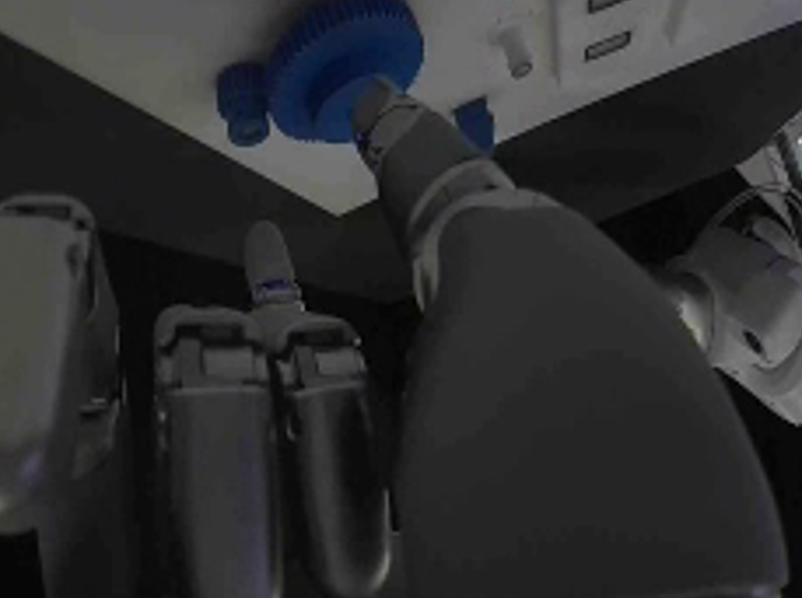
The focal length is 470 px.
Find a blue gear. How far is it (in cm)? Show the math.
Position in the image: (355, 36)
Edges: (278, 122), (403, 5)
Size in the image = sqrt((403 - 278)**2 + (122 - 5)**2) = 171 px
True size ~ 5.8 cm
Depth = focal length * true size / size in the image = 470 * 5.8 / 171 = 15.9 cm
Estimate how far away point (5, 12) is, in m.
0.101
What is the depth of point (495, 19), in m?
0.183
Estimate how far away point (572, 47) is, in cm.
20.0
